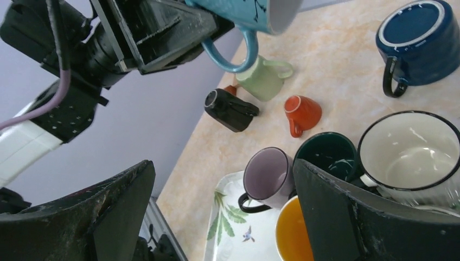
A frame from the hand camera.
With the camera as the reference point, is the yellow-lined mug at (293, 241) farther or closer than the purple mug at (269, 184)?
Closer.
With respect to the yellow-lined mug at (293, 241), where is the leaf-patterned tray at (242, 241) in depth from the camera: farther or closer?
Farther.
Horizontally in the image, which side of the leaf-patterned tray at (242, 241) is the gripper on?
Left.
